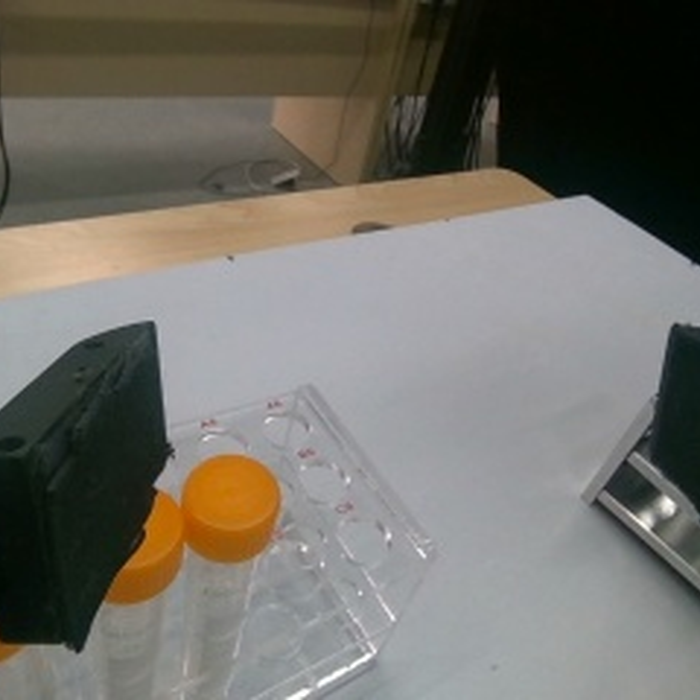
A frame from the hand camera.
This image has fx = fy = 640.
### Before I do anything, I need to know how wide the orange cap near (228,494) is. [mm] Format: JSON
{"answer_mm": 19}

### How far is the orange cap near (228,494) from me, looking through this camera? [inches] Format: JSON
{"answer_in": 5.2}

